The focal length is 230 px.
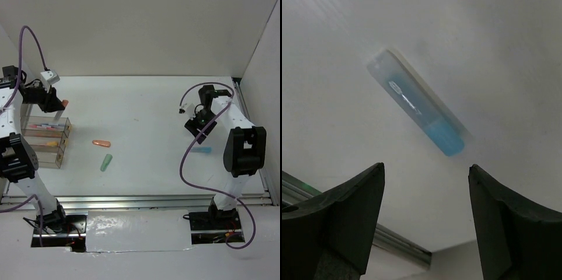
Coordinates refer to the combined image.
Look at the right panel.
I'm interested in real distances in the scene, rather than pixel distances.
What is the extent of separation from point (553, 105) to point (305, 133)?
0.821 feet

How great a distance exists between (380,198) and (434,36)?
0.12 m

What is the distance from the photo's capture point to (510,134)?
0.23m

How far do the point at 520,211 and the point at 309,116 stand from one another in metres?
0.22

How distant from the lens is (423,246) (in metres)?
0.43

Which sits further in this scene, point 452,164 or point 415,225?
point 415,225

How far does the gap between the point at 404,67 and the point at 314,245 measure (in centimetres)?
15.1

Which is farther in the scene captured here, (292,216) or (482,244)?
(482,244)

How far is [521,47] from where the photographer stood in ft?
0.55

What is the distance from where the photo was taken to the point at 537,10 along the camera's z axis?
150 millimetres

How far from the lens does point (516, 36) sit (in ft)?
0.53

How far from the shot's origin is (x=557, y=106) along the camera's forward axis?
199 millimetres

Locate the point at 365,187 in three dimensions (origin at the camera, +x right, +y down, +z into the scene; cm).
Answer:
(-2.7, 2.3, 11.3)

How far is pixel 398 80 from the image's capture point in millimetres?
190

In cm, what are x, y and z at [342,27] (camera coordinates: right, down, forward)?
(-5.9, -8.4, 17.2)

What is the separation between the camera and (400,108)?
0.22m

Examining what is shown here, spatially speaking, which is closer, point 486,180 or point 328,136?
point 486,180

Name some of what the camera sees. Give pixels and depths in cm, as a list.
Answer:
- blue marker (418,111): 20.2 cm
